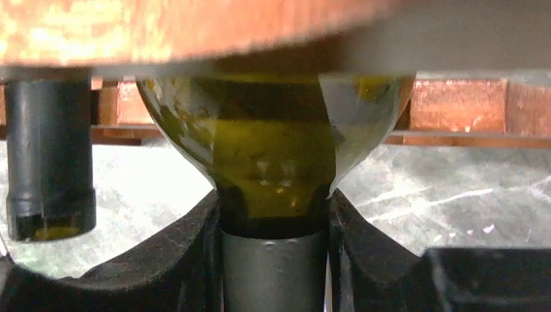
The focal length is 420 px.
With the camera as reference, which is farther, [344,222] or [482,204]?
[482,204]

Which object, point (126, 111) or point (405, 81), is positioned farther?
point (126, 111)

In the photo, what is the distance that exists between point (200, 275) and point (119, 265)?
20mm

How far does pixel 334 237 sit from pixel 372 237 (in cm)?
1.6

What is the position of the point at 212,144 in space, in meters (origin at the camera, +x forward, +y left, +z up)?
(0.097, 0.014, 0.003)

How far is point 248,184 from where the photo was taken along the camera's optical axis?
10.0 centimetres

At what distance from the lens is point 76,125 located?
0.513 feet

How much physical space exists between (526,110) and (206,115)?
92 millimetres

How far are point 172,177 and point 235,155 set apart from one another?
0.22 metres

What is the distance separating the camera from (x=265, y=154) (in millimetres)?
94

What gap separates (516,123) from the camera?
0.12 meters

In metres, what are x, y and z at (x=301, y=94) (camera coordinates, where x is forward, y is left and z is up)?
(0.087, -0.006, 0.013)

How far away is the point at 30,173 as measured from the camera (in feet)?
0.50

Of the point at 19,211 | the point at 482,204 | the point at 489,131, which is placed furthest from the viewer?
the point at 482,204

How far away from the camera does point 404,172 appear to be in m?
0.26

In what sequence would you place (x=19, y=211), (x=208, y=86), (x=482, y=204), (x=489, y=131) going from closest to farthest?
(x=208, y=86) < (x=489, y=131) < (x=19, y=211) < (x=482, y=204)

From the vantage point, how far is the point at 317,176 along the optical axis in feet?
0.33

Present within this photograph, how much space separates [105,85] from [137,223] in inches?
6.89

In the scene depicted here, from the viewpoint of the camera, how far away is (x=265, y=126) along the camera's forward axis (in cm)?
9.1

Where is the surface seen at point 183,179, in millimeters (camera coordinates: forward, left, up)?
(307, 66, -17)

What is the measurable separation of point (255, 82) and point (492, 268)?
62 mm

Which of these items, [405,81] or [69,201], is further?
[69,201]

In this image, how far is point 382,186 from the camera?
26.7 centimetres
